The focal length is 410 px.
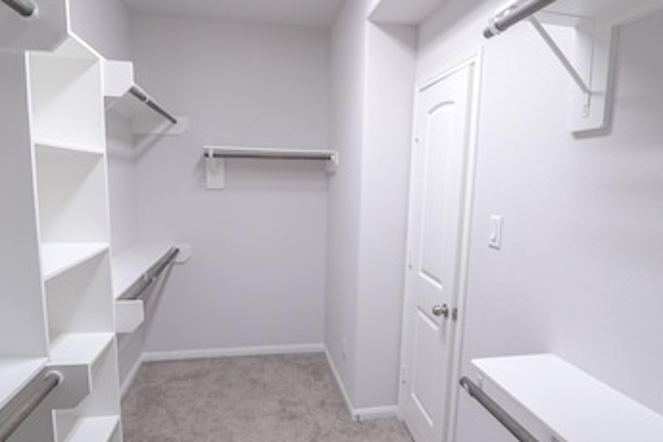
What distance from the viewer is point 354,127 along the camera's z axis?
2662 mm

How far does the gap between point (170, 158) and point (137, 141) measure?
0.87 ft

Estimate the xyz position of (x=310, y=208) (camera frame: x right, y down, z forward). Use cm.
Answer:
(-18, -10, 356)

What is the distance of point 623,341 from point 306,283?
9.10 ft

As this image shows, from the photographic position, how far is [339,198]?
3.11 meters

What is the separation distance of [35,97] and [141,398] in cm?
216

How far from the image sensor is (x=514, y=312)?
149 cm

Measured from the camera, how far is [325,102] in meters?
3.50

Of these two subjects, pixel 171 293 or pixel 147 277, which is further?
pixel 171 293

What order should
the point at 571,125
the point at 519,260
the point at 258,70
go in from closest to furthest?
1. the point at 571,125
2. the point at 519,260
3. the point at 258,70

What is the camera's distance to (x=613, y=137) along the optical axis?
111 centimetres

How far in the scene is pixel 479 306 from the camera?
1713 millimetres

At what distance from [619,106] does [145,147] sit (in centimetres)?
314

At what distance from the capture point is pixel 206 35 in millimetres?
3285

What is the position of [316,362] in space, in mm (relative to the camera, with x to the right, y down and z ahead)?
(-129, 1213, 3473)

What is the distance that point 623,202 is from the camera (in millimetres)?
1079

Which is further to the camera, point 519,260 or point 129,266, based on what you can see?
point 129,266

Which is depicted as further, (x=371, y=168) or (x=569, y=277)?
(x=371, y=168)

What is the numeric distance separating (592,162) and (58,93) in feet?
6.23

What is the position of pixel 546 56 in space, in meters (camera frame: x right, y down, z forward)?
(0.70, -0.53, 1.36)

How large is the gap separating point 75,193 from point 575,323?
188cm

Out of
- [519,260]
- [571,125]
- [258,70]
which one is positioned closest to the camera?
[571,125]

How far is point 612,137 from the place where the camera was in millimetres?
1121
